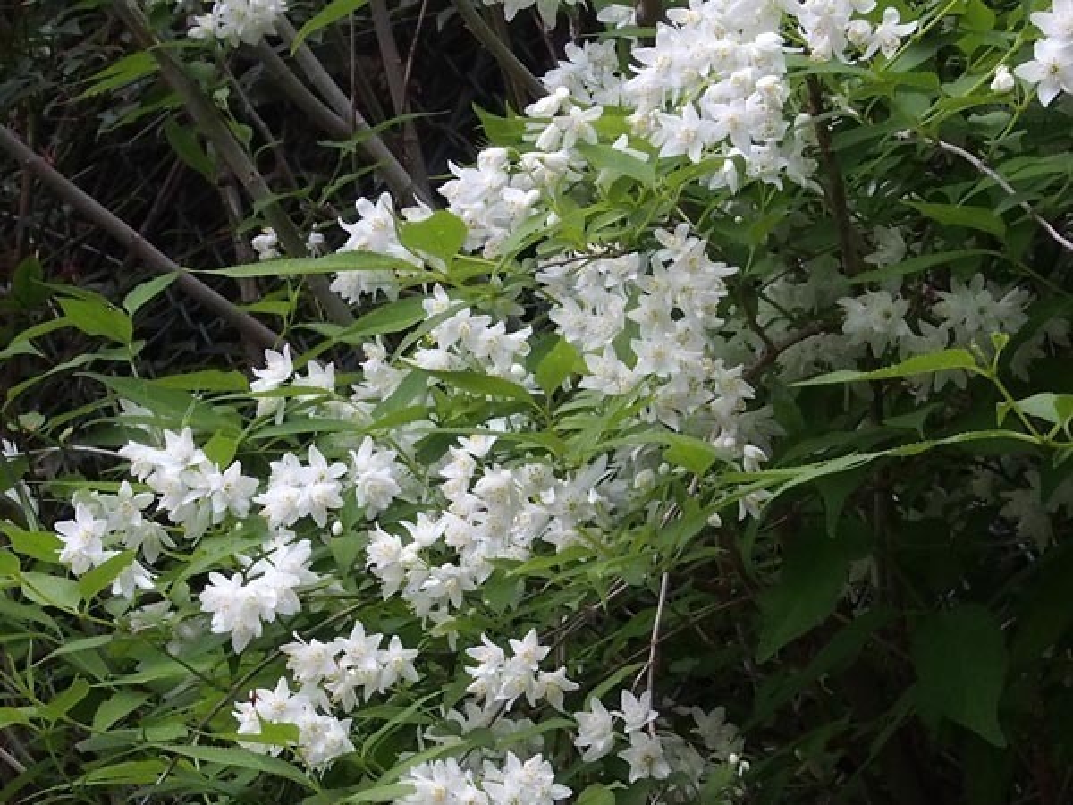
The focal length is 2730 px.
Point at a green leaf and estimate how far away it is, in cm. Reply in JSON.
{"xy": [902, 369], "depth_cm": 119.3}
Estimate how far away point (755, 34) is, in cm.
135.6
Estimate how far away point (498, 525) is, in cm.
139.9
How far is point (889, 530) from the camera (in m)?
1.515
